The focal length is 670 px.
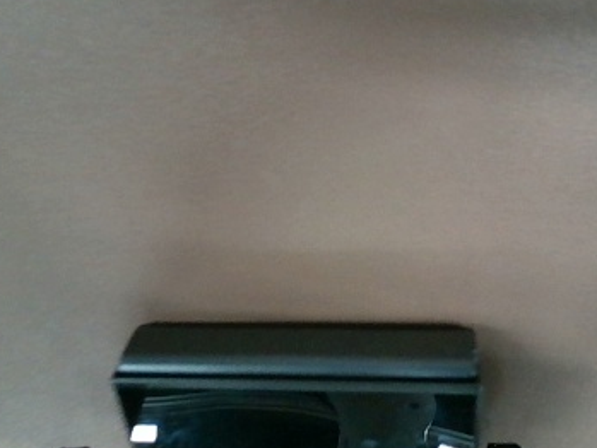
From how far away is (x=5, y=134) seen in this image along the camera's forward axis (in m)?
0.123

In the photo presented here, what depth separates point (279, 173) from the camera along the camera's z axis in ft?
0.392

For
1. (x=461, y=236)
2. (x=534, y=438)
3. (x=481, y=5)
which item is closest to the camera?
(x=481, y=5)

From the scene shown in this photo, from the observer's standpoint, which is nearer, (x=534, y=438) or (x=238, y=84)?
(x=238, y=84)

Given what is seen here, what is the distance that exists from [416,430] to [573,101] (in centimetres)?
6.9

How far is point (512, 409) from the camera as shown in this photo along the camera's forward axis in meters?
0.141

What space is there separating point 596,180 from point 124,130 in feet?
0.274

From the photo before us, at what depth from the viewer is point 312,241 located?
126 mm

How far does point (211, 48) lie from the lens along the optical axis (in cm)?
11.0

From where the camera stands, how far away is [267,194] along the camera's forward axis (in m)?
0.122

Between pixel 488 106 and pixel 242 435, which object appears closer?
pixel 488 106

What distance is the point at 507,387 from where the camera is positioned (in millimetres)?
138

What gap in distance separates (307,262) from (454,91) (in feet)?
0.142

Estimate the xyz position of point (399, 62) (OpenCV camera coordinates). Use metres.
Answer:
(0.016, -0.026, 0.106)

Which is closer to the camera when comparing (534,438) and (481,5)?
(481,5)

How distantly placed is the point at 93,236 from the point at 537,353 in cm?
9.2

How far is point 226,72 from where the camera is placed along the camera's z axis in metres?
0.111

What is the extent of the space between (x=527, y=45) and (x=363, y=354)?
0.064 m

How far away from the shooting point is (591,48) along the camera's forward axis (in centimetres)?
10.1

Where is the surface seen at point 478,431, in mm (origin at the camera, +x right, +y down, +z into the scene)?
(35, 41, 129)

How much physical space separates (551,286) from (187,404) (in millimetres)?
75

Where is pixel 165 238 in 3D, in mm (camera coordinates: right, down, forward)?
(-26, 3, 130)

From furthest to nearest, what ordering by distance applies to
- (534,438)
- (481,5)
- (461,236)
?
(534,438) > (461,236) > (481,5)
